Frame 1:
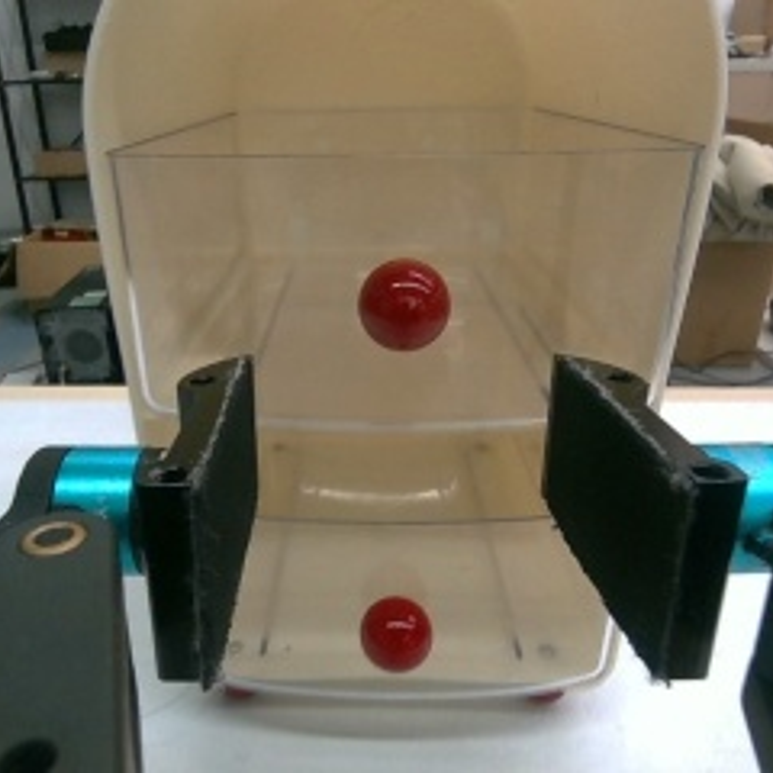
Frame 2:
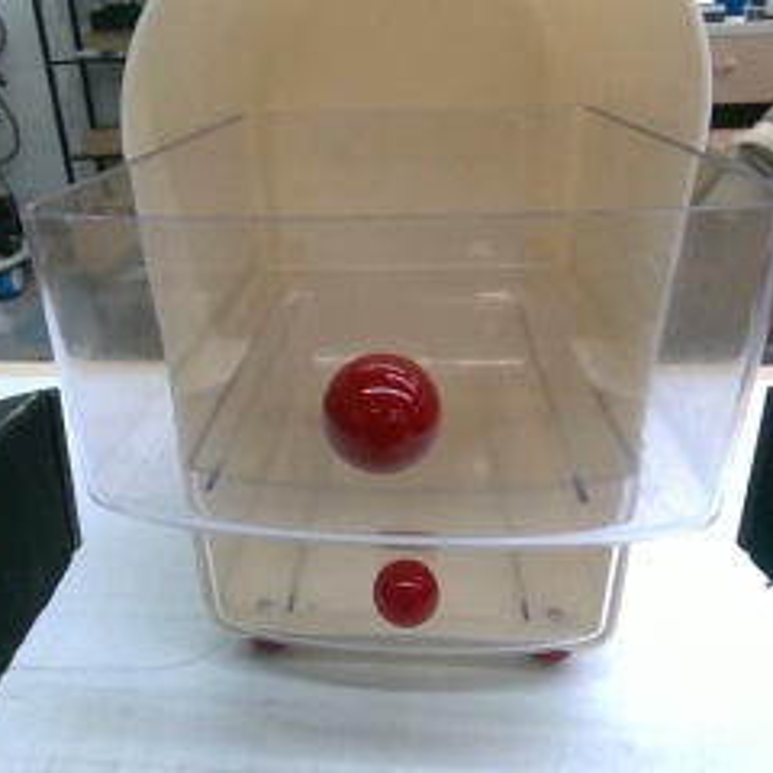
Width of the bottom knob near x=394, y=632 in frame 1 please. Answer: About 1.6 cm, judging by the image.
